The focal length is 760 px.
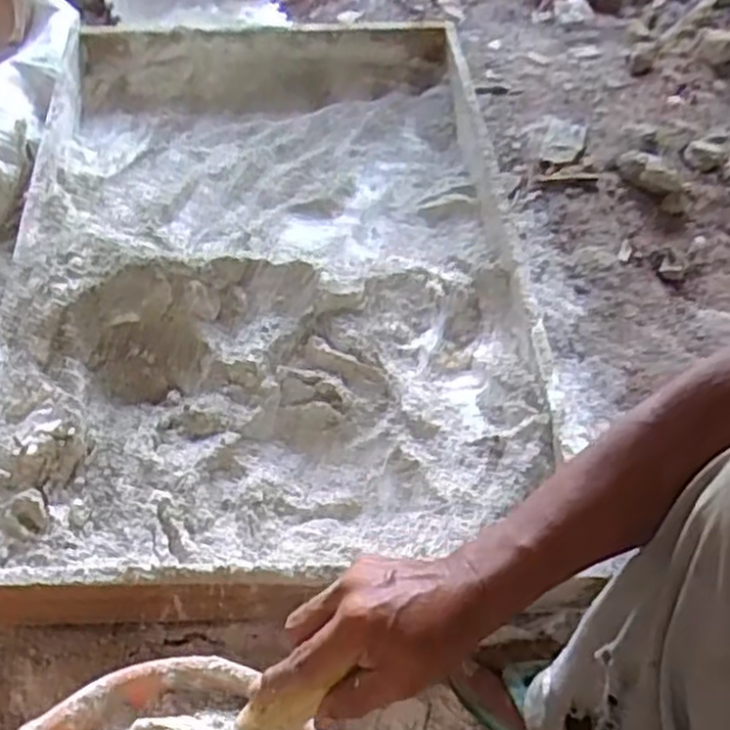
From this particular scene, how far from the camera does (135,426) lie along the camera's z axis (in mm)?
791

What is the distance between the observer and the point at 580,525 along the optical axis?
0.456 m

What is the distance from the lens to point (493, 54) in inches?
59.11

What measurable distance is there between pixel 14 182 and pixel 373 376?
0.618m

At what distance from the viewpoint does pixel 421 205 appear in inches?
44.98

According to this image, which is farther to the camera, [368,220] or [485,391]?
[368,220]

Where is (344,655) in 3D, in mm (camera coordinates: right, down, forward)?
(-13, 173, 435)

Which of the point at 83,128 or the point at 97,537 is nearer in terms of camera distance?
the point at 97,537

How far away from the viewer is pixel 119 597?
0.667m

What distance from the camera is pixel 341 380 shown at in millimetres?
885

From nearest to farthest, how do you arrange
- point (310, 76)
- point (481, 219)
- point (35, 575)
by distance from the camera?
point (35, 575) → point (481, 219) → point (310, 76)

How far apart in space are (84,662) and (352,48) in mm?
1065

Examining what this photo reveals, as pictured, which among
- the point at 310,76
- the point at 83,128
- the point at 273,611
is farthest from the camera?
the point at 310,76

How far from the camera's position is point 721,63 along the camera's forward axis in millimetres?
1482

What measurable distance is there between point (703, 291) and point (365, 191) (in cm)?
50.4

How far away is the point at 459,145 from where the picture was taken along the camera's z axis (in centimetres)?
122.0

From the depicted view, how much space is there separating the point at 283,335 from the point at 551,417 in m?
0.314

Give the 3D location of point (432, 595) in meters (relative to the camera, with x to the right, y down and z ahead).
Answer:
(0.039, 0.139, 0.447)

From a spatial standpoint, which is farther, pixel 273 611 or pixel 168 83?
pixel 168 83

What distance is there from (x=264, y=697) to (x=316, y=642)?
50 mm

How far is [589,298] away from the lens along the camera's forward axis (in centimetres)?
110.4

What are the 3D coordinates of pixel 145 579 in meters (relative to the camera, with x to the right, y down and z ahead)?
(-0.200, 0.195, 0.653)

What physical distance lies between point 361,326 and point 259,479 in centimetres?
24.3
